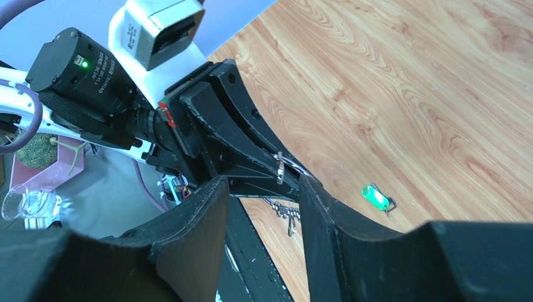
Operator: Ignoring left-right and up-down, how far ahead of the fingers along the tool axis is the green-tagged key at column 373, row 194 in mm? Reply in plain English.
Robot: Along the gripper's pointing direction, the green-tagged key at column 373, row 194 lies ahead of the fingertips by 149 mm.
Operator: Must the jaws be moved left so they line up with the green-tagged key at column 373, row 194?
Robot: No
